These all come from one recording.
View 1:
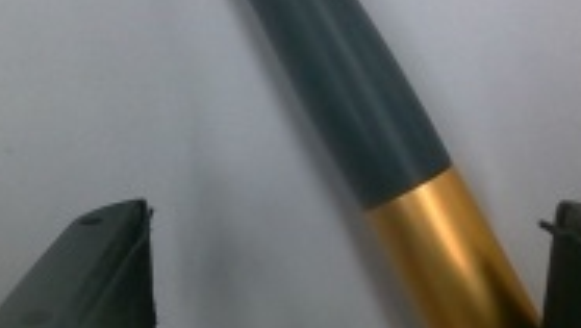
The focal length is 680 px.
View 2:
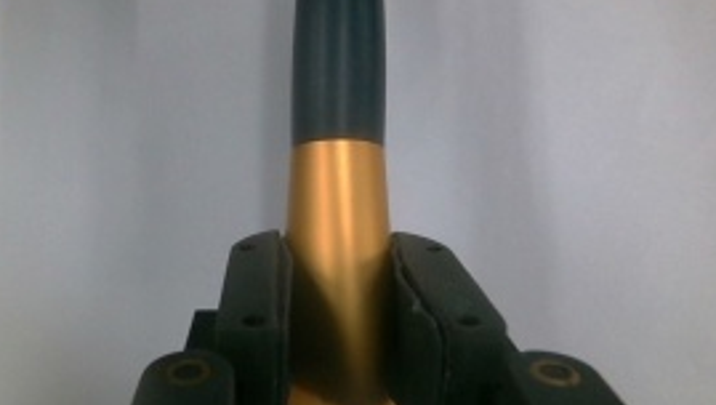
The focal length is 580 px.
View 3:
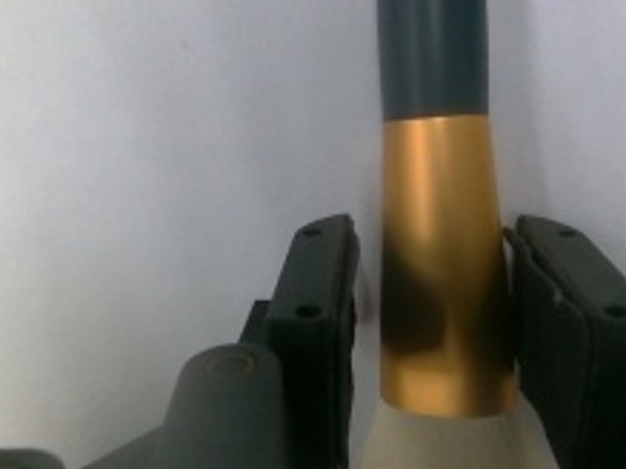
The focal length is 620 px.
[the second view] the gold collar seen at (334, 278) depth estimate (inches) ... 3
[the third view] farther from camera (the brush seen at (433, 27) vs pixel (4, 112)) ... pixel (4, 112)
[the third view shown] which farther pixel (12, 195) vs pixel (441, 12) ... pixel (12, 195)
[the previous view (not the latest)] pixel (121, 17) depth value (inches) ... 7
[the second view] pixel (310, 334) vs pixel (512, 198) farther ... pixel (512, 198)
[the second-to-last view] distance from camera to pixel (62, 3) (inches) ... 7
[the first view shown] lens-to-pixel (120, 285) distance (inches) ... 3
